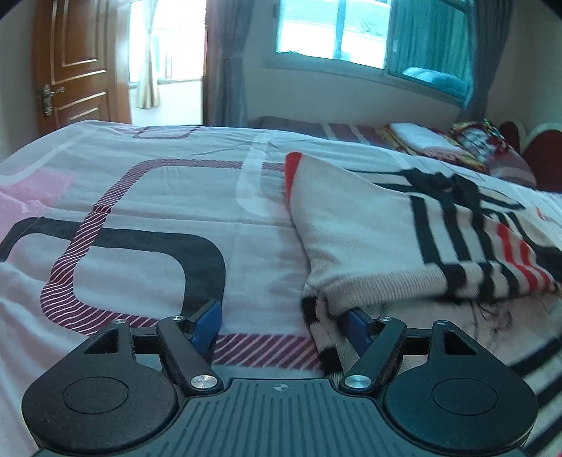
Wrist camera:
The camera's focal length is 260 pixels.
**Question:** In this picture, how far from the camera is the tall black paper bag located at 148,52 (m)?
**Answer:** not found

**Question:** Where in the image can you see the bedspread?
**Answer:** 140,224

**Question:** Is the spot at 380,196 nearer to the point the photo was taken from than the spot at 449,116?
**Answer:** yes

**Question:** Okay, the spot at 299,118 versus the spot at 201,287: which one's closer to the camera?
**Answer:** spot at 201,287

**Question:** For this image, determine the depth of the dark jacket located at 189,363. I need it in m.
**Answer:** no dark jacket in view

